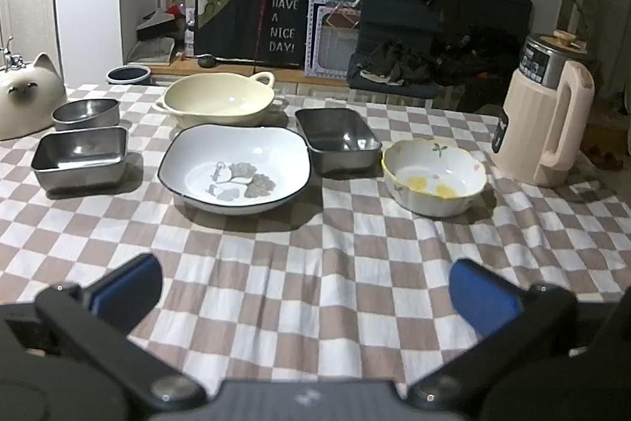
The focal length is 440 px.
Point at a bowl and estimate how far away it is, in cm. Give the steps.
Position in the image: (235, 171)
Edge pixels: (160, 167), (310, 173)
Size in the image = √((310 - 160)² + (173 - 167)²) = 150 px
Actual size ≈ 18.9 cm
Distance = focal length × actual size / size in the image = 440 × 18.9 / 150 = 55.4 cm
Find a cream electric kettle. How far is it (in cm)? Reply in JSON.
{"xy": [538, 139], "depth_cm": 58.2}
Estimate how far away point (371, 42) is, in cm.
202.8
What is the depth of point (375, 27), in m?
2.00
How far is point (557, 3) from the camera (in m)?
1.96
